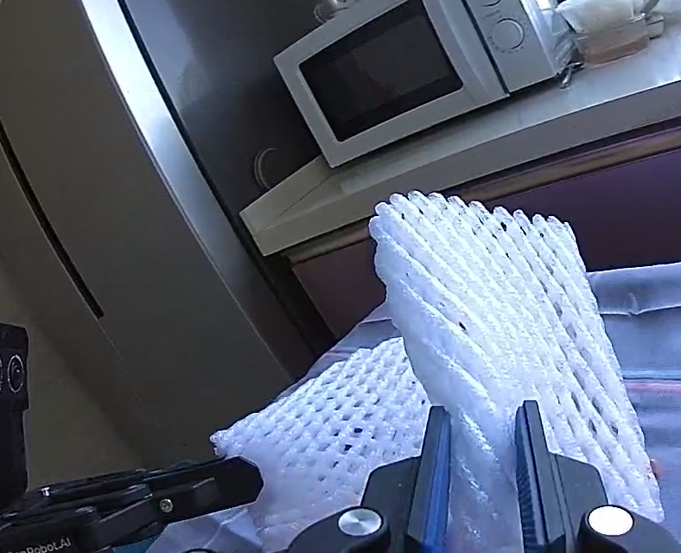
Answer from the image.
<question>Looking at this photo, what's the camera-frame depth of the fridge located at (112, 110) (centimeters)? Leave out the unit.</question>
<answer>75.7</answer>
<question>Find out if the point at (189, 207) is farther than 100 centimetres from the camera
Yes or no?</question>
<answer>no</answer>
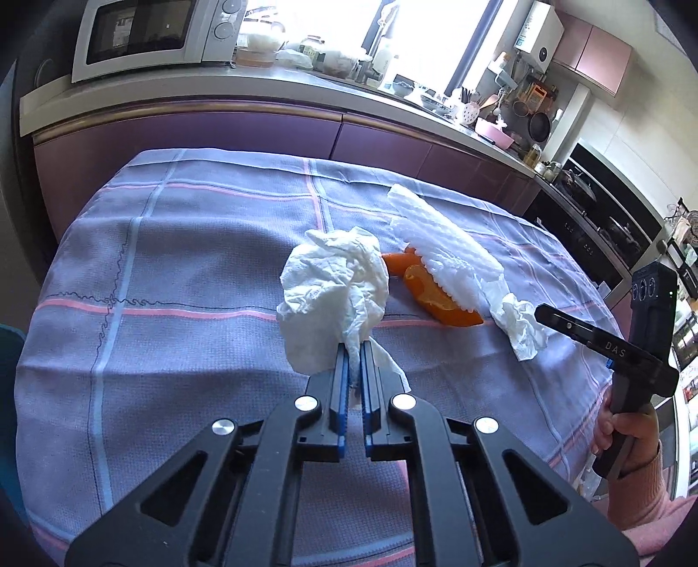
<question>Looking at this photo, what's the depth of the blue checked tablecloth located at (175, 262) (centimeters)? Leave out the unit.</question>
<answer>15.6</answer>
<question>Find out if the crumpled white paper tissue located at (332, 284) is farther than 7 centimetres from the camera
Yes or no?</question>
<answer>yes</answer>
